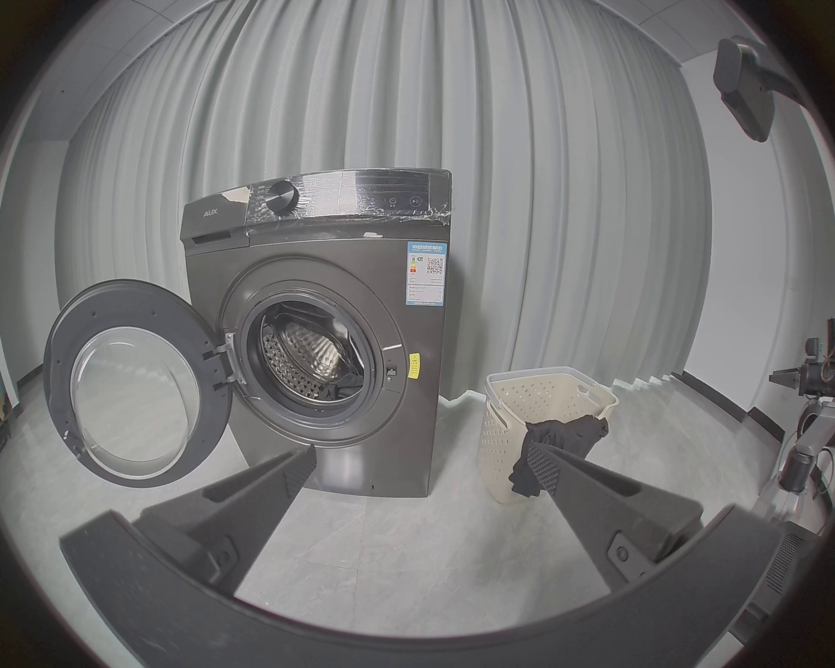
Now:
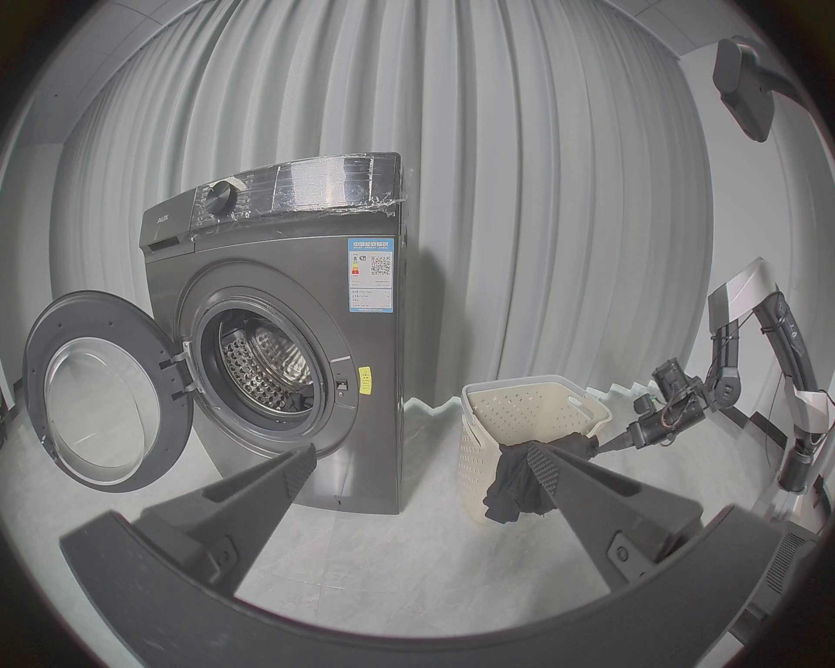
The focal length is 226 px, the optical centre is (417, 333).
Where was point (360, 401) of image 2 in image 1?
[407, 385]
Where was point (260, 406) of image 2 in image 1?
[299, 396]
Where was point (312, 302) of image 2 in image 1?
[370, 295]
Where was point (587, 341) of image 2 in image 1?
[592, 338]
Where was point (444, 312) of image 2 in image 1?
[463, 309]
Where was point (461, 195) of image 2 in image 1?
[479, 201]
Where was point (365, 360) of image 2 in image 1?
[416, 347]
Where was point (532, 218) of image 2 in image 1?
[542, 223]
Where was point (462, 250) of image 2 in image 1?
[479, 252]
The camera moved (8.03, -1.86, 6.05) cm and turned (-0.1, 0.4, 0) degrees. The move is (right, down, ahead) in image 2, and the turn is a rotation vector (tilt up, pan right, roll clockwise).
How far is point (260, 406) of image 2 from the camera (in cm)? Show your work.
Same point in image 1: (299, 396)
Lens distortion: too large to triangulate
Estimated depth ≈ 49.8 cm
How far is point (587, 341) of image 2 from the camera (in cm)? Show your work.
Same point in image 1: (592, 338)
Lens distortion: too large to triangulate
Estimated depth ≈ 98.9 cm
